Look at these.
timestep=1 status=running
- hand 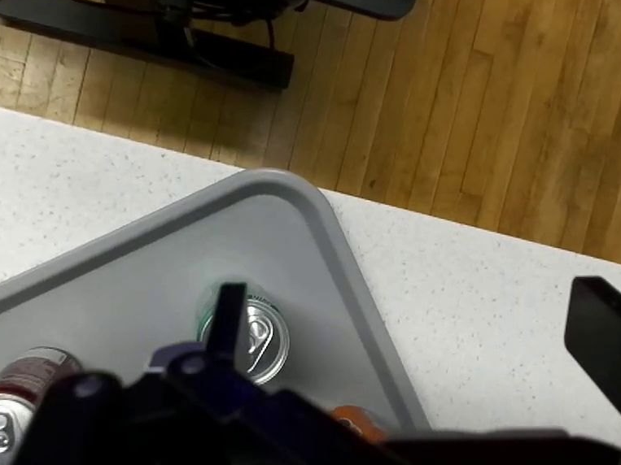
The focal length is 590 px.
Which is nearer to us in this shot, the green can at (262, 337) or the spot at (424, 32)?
Pretty sure it's the green can at (262, 337).
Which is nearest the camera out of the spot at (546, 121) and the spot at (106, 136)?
Going with the spot at (106, 136).
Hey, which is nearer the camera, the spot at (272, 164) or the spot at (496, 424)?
The closer one is the spot at (496, 424).
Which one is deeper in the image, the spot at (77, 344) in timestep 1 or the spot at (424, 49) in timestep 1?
That would be the spot at (424, 49) in timestep 1.
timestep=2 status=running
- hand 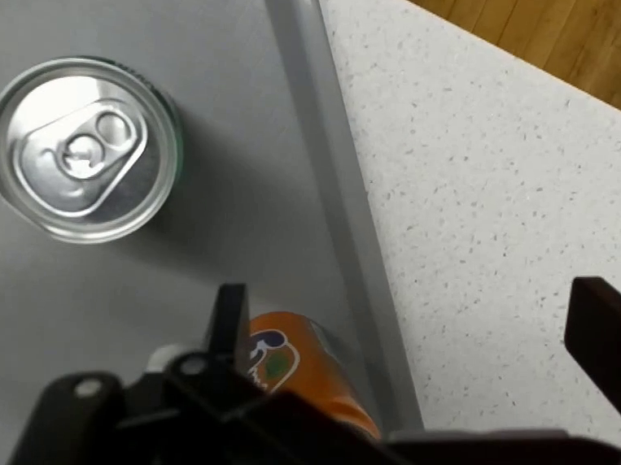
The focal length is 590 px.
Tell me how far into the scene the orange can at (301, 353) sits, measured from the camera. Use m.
The camera is 0.255 m from the orange can at (301, 353).
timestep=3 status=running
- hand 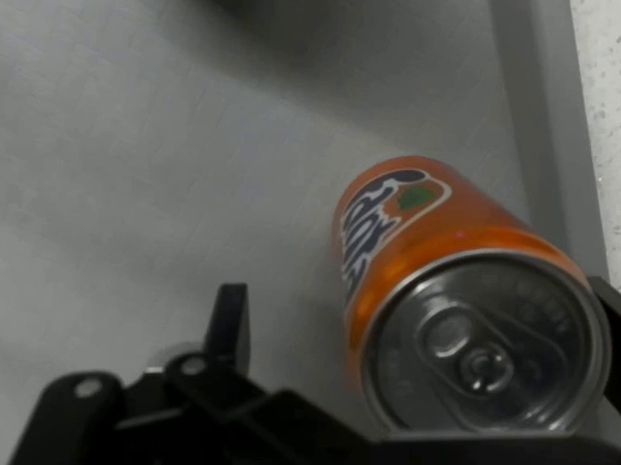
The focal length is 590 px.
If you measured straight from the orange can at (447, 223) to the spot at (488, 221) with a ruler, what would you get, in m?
Straight line: 0.009 m.
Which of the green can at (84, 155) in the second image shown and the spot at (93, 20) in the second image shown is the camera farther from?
That's the spot at (93, 20) in the second image shown.
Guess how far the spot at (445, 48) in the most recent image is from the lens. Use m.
About 0.208 m.
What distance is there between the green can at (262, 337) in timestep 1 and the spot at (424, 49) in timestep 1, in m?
Just about 1.163 m.
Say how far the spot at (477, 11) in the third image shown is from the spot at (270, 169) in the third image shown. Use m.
It's about 0.090 m.
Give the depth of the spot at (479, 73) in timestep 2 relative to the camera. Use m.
The spot at (479, 73) in timestep 2 sits about 0.301 m away.
